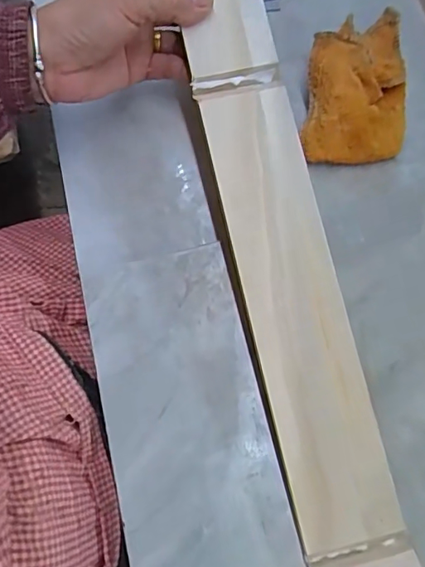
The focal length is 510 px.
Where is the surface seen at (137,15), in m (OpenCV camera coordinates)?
(-0.044, -0.160, 0.290)

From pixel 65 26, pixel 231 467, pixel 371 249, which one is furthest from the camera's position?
pixel 371 249

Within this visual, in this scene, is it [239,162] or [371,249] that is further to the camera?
[371,249]

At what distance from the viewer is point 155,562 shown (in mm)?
297

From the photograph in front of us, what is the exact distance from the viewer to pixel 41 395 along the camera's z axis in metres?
0.302

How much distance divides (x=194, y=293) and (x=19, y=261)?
0.140 meters

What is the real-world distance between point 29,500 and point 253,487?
0.413 ft

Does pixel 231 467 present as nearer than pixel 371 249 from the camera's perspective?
Yes

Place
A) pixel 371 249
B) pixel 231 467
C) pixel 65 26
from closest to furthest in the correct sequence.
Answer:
1. pixel 65 26
2. pixel 231 467
3. pixel 371 249

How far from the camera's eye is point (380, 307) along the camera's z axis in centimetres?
33.5

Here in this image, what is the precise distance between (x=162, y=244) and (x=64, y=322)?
9.2cm

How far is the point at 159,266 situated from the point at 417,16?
11.59 inches

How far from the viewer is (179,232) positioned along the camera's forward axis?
1.148 ft

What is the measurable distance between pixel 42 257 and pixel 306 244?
20.2cm

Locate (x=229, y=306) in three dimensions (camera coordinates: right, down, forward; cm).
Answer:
(1.1, 1.4, 33.3)

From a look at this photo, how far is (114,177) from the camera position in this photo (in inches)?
14.33

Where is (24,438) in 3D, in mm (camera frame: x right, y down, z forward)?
(-99, 81, 270)

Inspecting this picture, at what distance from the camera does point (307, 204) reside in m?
0.307

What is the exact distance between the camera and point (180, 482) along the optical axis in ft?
1.010

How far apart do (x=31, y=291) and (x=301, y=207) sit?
0.196 metres

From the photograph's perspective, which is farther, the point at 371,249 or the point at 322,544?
the point at 371,249

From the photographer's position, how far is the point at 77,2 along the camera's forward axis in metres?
0.282

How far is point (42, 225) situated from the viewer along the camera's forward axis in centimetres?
41.4
